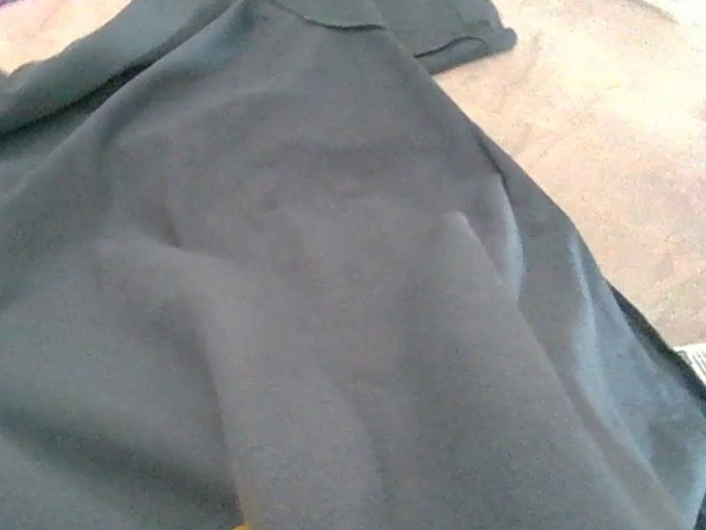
The distance from the camera to the spot at (613, 282) comes out to 36.1 centimetres.
Comparing the spot at (201, 154) and the spot at (123, 470), the smaller distance from the camera belongs to the spot at (123, 470).
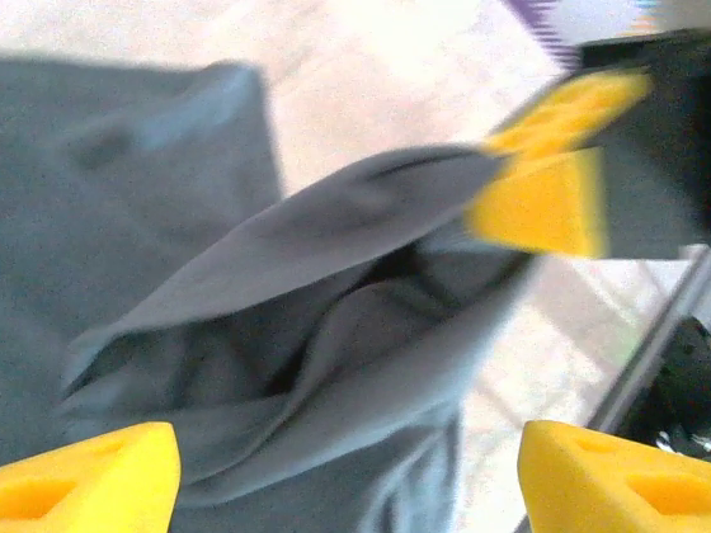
The distance from the camera to the spot at (566, 273) comes out to 45.7 centimetres.
Comparing the spot at (353, 248) and the spot at (48, 355), the smaller distance from the camera belongs to the spot at (353, 248).
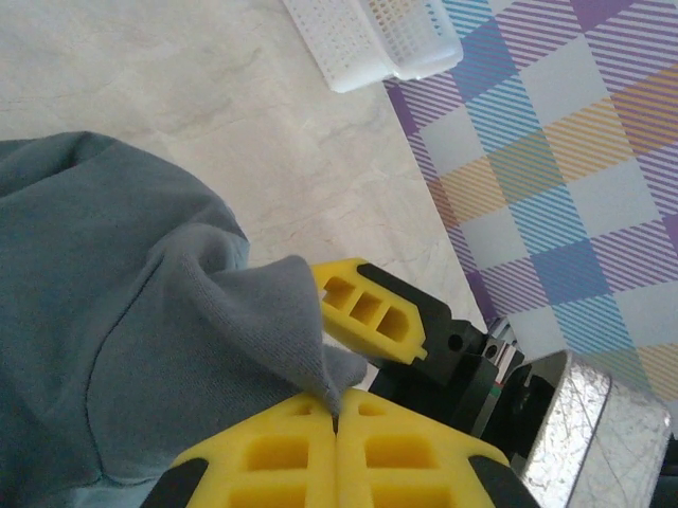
The distance from the camera to the spot at (438, 348) comes out to 14.8 centimetres.
Comparing the spot at (30, 160) and the spot at (580, 165), the smaller distance from the camera belongs to the spot at (30, 160).
